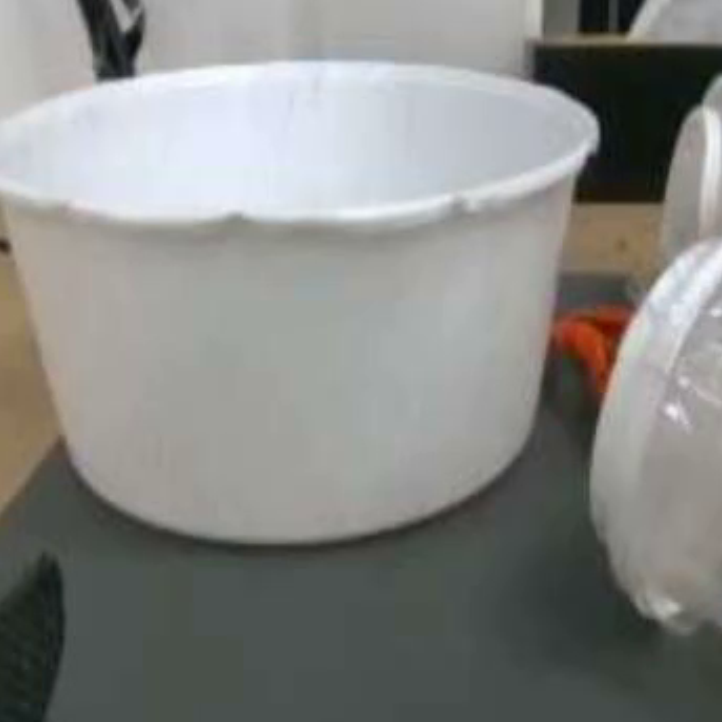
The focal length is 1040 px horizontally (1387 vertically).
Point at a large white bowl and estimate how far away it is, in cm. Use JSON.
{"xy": [286, 265], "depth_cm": 29.2}
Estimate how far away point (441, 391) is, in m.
0.331
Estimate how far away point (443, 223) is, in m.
0.301
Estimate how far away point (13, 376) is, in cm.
46.6
